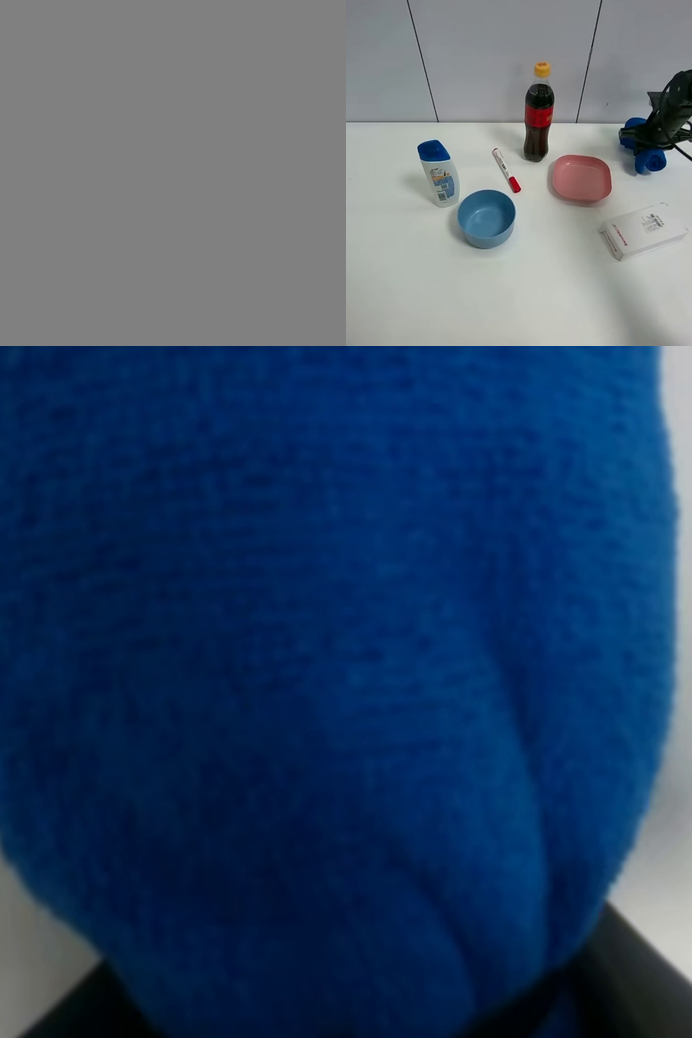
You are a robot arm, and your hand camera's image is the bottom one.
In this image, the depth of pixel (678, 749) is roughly 135 mm.
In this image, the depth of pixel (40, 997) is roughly 136 mm.
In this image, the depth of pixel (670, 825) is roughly 136 mm.
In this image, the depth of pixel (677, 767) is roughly 135 mm.
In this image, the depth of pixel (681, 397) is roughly 127 mm.
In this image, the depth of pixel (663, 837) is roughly 137 mm.
